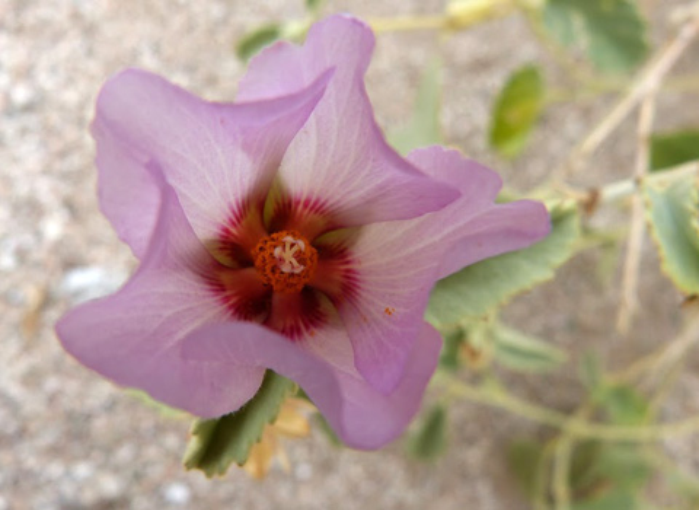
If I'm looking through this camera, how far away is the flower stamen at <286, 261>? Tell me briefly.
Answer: It's roughly 10.1 cm from the lens.
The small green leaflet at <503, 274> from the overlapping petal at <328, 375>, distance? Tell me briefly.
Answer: approx 3.1 cm
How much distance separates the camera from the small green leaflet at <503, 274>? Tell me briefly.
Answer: 11.0 cm.
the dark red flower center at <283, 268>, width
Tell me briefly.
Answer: I'd put it at 1.2 cm.
